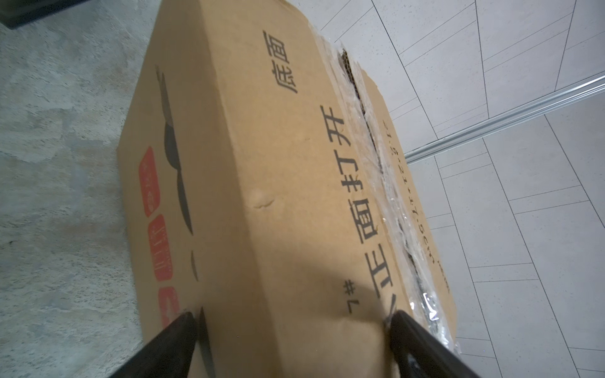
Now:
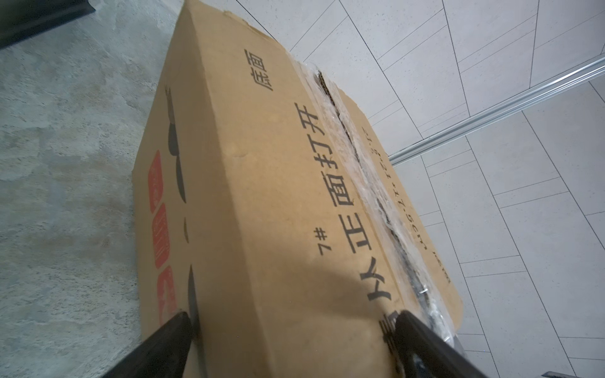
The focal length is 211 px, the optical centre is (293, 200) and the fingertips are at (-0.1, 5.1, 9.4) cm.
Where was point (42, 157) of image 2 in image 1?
[65, 140]
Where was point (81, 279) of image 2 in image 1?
[103, 268]
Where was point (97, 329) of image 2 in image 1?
[118, 319]
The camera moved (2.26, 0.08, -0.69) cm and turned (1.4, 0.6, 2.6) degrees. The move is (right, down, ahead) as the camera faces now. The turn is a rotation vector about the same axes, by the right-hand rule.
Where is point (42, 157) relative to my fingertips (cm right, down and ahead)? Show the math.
In image 1: (65, 140)
Lens distortion: small
Without the rotation = (65, 140) rotated by (-1.4, -0.6, -2.6) degrees = (59, 155)
Parallax in x = 59 - 42 = 17 px
Pixels from centre = 59 - 293 = -234 px
Depth = (focal length * move right - pixels from centre * move ahead) / parallax = (211 * 2.26 - (-234) * (-0.69)) / 17 = (476.86 - 161.46) / 17 = 315.4 / 17 = 18.6 cm
Right of the camera = (x - centre x) * depth / focal length = (42 - 293) * 18.6 / 211 = -22.1 cm
Down from the camera = (y - centre y) * depth / focal length = (157 - 200) * 18.6 / 211 = -3.8 cm
Offset = (right, down, depth) - fingertips = (-22.1, -3.8, 18.6) - (-0.1, 5.1, 9.4) = (-22.0, -8.9, 9.2) cm
Between the fingers? no
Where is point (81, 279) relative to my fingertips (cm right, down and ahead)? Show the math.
In image 1: (103, 268)
Lens distortion: small
Without the rotation = (103, 268) rotated by (-1.4, -0.6, -2.6) degrees = (101, 283)
Parallax in x = 101 - 81 = 20 px
Pixels from centre = 101 - 293 = -192 px
Depth = (focal length * move right - pixels from centre * move ahead) / parallax = (211 * 2.26 - (-192) * (-0.69)) / 20 = (476.86 - 132.48) / 20 = 344.38 / 20 = 17.2 cm
Right of the camera: about -17.3 cm
Down from the camera: about 5.9 cm
Offset = (right, down, depth) - fingertips = (-17.3, 5.9, 17.2) - (-0.1, 5.1, 9.4) = (-17.2, 0.8, 7.8) cm
Between the fingers? no
